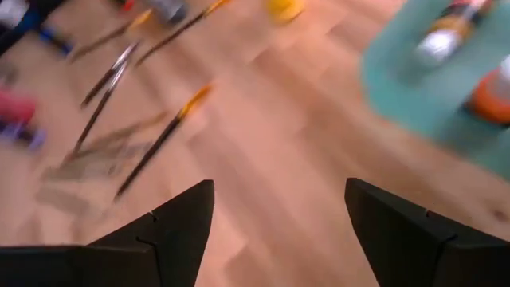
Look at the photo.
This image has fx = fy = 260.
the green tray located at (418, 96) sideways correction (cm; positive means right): 15
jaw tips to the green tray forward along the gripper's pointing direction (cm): 16
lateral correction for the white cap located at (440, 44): right
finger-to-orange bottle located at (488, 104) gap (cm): 19
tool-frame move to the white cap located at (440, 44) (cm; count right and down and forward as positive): (16, -6, 16)
